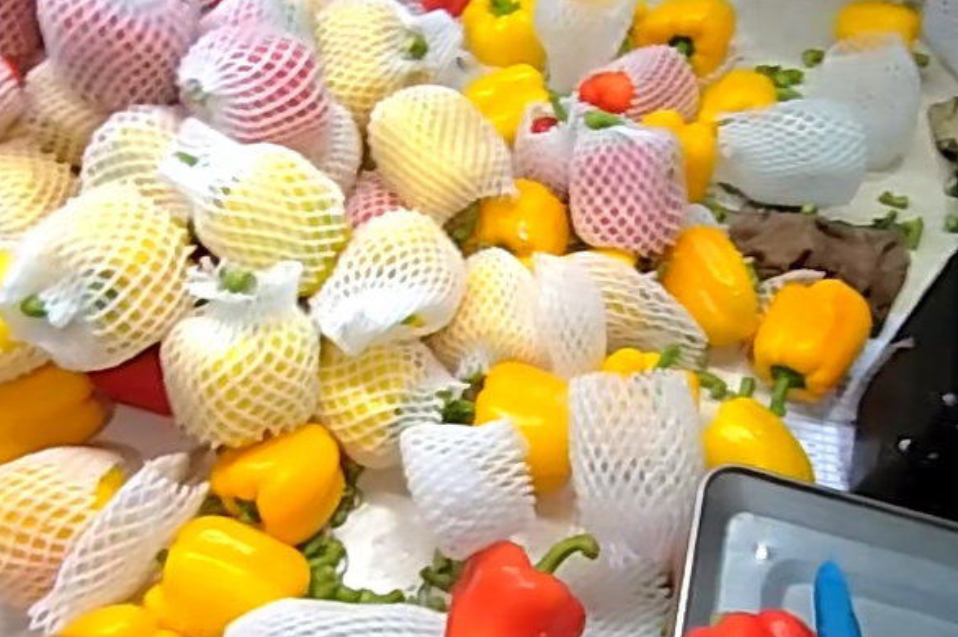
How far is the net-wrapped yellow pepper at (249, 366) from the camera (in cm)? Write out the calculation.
Edge pixels: (230, 268), (230, 449)
True size ≈ 11.4 cm
Size in the image = 449 - 268 = 181 px
Focal length ≈ 920 px
Depth = focal length * true size / size in the image = 920 * 11.4 / 181 = 57.9 cm
